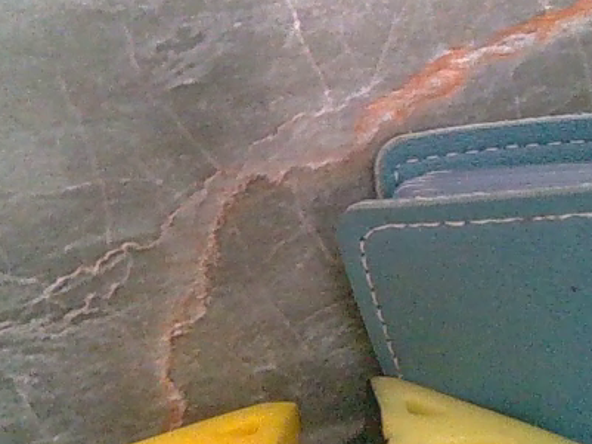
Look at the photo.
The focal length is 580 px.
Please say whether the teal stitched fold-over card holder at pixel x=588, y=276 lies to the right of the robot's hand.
yes
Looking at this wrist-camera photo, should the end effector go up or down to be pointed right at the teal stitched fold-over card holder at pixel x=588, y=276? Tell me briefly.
Move up in the image.
